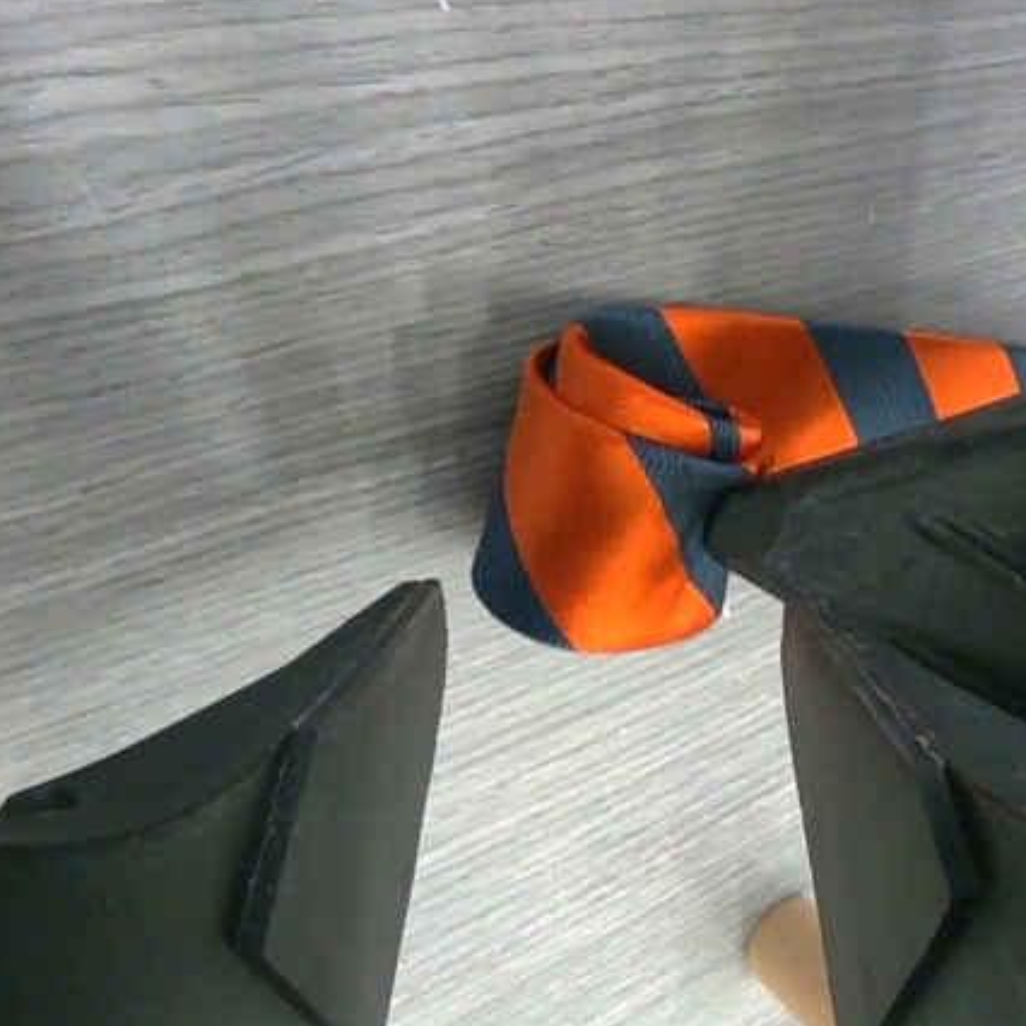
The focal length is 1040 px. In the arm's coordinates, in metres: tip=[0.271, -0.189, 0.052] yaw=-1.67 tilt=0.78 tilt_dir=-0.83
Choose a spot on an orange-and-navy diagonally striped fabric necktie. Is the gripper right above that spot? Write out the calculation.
Orange-and-navy diagonally striped fabric necktie: at (680, 401)
Spot straight below the gripper: (551, 569)
Offset right in the image ≈ 0.025 m
Offset up in the image ≈ 0.023 m
Image right, in the arm's axes = (cos(yaw), sin(yaw)) = (cos(-1.67), sin(-1.67)) = (-0.099, -0.995)
Image up, in the arm's axes = (-sin(yaw), cos(yaw)) = (0.995, -0.099)
Move = offset right × image right + offset up × image up = 0.025 × (-0.099, -0.995) + 0.023 × (0.995, -0.099) = (0.020, -0.027) m
Goal = tip + move = (0.271, -0.189) + (0.020, -0.027) = (0.291, -0.216) m
Distance to move = √(0.020² + (-0.027)²) = 0.034 m
Lined up (within 0.02 m)? 0.034 ≥ 0.02, so no
